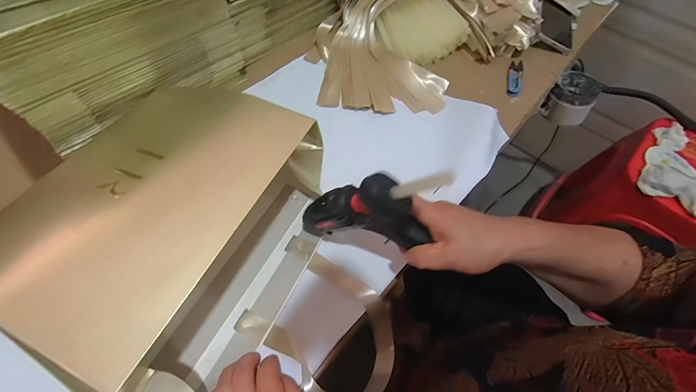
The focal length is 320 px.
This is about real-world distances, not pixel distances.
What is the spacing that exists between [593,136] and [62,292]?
1.547m

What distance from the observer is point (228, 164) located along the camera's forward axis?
59.7 cm

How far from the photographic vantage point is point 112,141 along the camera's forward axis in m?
0.514

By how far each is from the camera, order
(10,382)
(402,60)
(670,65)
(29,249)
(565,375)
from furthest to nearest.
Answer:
(670,65) → (402,60) → (29,249) → (10,382) → (565,375)

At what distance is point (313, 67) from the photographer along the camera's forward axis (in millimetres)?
599

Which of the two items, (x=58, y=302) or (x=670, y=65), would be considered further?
(x=670, y=65)

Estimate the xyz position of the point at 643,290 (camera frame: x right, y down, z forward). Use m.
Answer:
(0.285, 0.092, 0.312)

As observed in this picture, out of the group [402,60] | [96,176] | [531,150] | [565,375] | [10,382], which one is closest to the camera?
[565,375]

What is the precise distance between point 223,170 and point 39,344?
33.9 centimetres

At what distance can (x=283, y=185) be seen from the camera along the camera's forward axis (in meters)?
0.472

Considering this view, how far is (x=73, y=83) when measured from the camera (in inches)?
16.17

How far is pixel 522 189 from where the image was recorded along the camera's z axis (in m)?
1.397

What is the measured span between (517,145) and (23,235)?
1563mm

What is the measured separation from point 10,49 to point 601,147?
156.7 cm

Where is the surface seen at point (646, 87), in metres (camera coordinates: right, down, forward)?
(0.918, -0.336, 0.994)

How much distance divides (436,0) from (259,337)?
0.665 meters

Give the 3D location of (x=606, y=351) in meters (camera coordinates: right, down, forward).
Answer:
(0.189, 0.113, 0.236)

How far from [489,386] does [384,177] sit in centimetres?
20.8

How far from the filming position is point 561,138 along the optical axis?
4.177ft

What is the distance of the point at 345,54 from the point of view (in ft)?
1.990

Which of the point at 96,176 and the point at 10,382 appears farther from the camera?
the point at 96,176

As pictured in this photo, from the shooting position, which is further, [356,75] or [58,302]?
[356,75]

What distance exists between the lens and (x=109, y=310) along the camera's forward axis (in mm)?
467
